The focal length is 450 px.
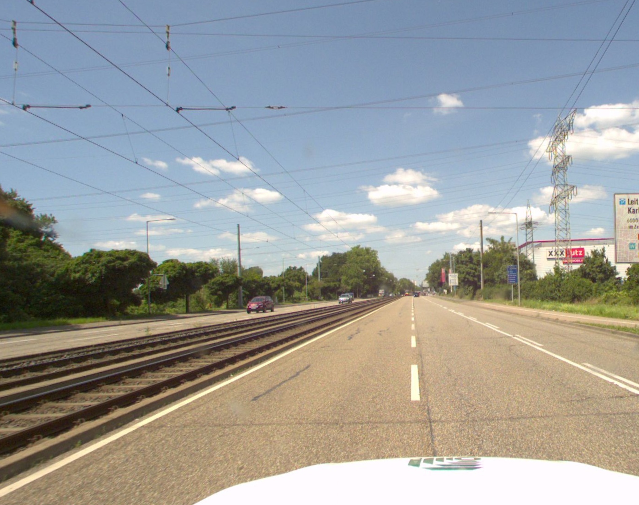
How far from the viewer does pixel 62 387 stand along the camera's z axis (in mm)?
9771

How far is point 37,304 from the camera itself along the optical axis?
1543 inches

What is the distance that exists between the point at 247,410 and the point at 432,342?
7620 mm

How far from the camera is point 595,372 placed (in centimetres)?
691

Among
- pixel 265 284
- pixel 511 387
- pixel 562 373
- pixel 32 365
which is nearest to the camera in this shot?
pixel 511 387

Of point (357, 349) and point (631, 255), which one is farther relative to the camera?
point (631, 255)

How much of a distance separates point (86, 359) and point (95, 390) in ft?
17.1

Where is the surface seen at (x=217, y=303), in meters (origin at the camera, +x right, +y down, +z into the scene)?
(-13.54, 7.44, 70.08)

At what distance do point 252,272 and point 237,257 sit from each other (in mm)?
10426

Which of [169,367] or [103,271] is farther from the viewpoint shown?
[103,271]

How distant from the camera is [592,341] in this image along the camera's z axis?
11087 millimetres

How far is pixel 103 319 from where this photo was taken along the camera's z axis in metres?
40.1

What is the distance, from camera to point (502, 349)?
10.5 meters

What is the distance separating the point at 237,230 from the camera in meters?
67.1

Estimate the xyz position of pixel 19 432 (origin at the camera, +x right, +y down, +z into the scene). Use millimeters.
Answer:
(-3730, 2356, 6919)

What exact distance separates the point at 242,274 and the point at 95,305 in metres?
30.5

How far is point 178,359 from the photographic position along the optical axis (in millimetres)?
12401

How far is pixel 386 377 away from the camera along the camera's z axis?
7975 mm

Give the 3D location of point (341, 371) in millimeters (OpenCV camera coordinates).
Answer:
(490, 2322, 8883)

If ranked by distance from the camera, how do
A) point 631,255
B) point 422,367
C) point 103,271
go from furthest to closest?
point 103,271, point 631,255, point 422,367

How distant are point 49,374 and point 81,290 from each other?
97.1 feet

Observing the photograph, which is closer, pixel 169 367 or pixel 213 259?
pixel 169 367

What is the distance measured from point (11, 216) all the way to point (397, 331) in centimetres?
3155
